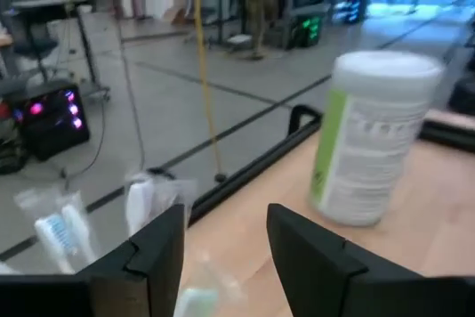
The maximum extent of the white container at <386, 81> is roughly 22.3 cm.
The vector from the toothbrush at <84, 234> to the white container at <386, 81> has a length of 31.7 cm.
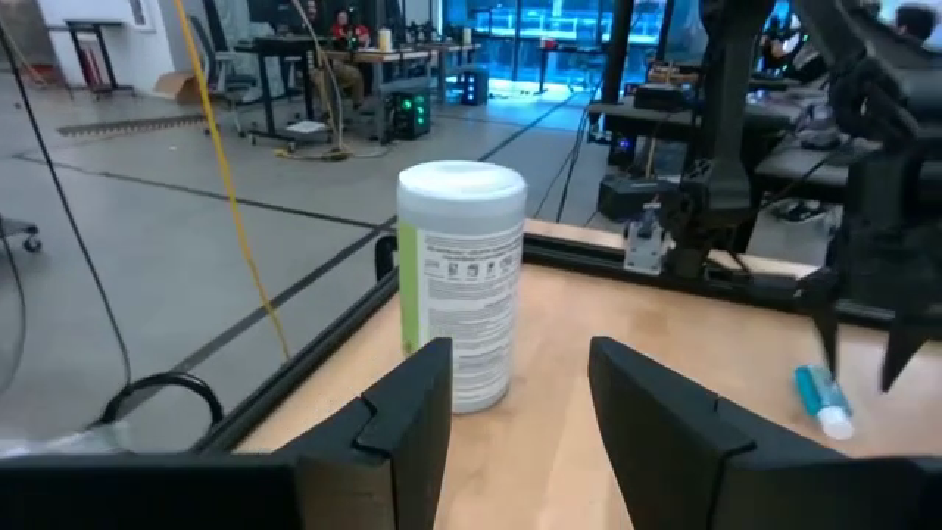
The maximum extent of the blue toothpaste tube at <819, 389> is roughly 7.6 cm.
